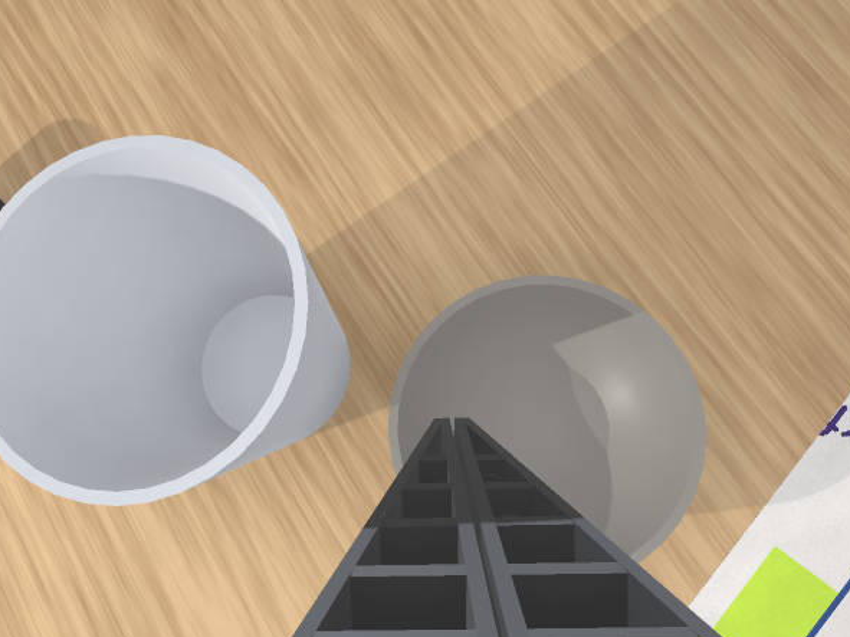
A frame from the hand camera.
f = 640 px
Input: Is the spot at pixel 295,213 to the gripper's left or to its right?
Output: Left.
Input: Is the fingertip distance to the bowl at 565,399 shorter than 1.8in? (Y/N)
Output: N.
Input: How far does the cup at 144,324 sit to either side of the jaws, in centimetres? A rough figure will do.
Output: 9cm to the left.
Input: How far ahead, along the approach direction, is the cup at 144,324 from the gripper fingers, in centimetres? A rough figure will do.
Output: 9cm.
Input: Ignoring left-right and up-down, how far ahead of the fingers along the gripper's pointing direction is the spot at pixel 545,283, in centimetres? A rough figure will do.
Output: 9cm.
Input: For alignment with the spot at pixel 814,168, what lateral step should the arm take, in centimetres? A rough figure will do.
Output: 13cm to the right.
